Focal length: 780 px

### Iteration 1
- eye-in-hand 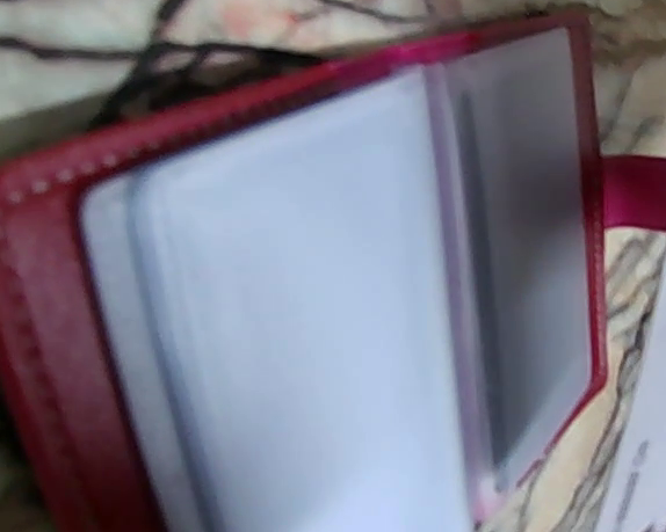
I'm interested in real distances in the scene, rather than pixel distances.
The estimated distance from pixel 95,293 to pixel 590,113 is 138 mm.
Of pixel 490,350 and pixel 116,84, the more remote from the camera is pixel 490,350.
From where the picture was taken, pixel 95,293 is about 76 mm away.
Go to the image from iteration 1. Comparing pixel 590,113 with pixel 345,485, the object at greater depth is pixel 590,113.
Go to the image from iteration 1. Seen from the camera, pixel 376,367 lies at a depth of 116 mm.

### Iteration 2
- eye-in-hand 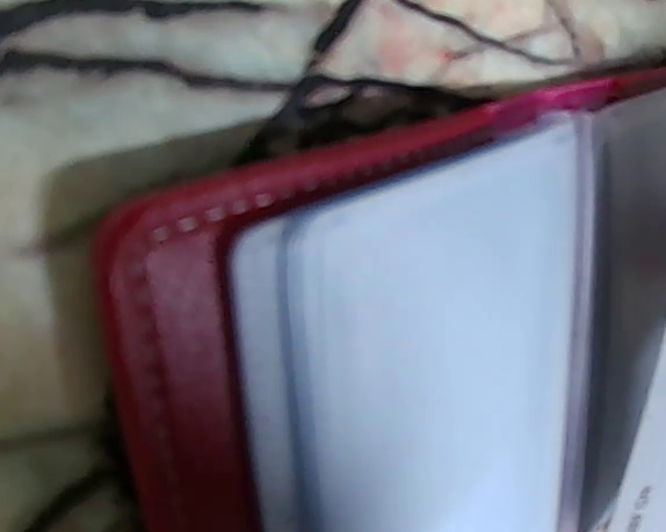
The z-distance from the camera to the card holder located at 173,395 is 72 mm.
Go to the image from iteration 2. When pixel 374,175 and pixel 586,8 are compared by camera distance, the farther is pixel 586,8.
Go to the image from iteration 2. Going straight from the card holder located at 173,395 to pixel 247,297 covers 12 mm.

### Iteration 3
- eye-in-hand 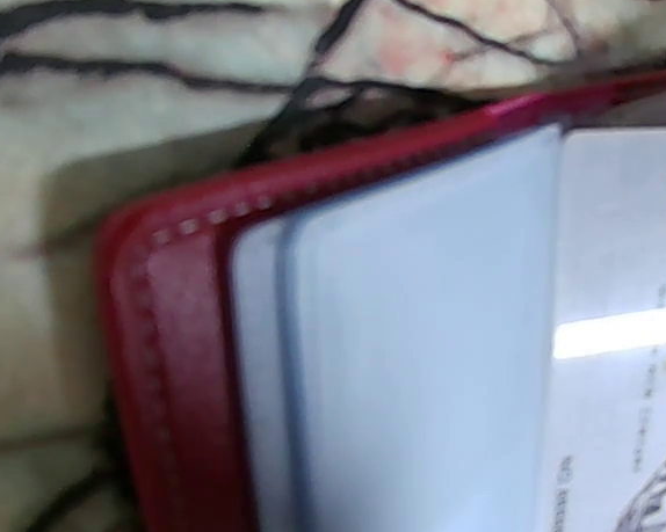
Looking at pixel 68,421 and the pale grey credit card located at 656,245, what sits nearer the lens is pixel 68,421.
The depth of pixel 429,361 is 95 mm.
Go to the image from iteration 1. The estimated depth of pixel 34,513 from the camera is 82 mm.
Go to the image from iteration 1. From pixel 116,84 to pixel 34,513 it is 50 mm.
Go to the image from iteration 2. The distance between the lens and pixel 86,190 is 69 mm.
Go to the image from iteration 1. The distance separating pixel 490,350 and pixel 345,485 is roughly 47 mm.
